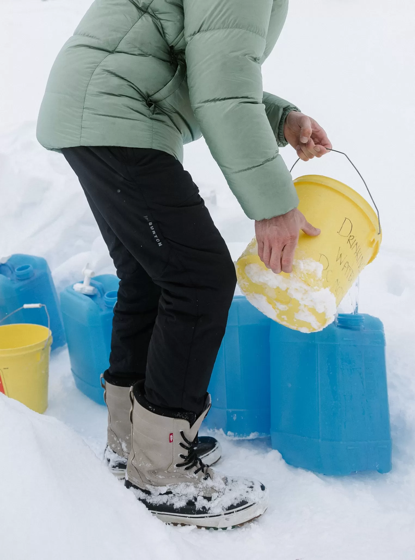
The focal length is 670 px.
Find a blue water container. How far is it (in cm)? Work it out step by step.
Position in the image: (331, 397)
Opposite edges: (326, 327), (338, 474)
Span in pixels = √((338 - 326)² + (474 - 327)²) = 147 px
Actual span ≈ 35.2 cm
Depth = focal length × actual span / span in pixels = 670 × 35.2 / 147 = 160.4 cm
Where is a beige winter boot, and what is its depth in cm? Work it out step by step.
Position in the image: (183, 471)
Opposite edges: (132, 421), (239, 524)
Span in pixels = √((239 - 132)² + (524 - 421)²) = 149 px
Actual span ≈ 31.9 cm
Depth = focal length × actual span / span in pixels = 670 × 31.9 / 149 = 143.4 cm
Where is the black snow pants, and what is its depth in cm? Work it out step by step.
Position in the image: (158, 271)
Opposite edges: (131, 148), (191, 410)
Span in pixels = √((191 - 131)² + (410 - 148)²) = 269 px
Actual span ≈ 54.5 cm
Depth = focal length × actual span / span in pixels = 670 × 54.5 / 269 = 135.7 cm
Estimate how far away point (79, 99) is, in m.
1.328
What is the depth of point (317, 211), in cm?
142.2
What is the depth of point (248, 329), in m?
1.720
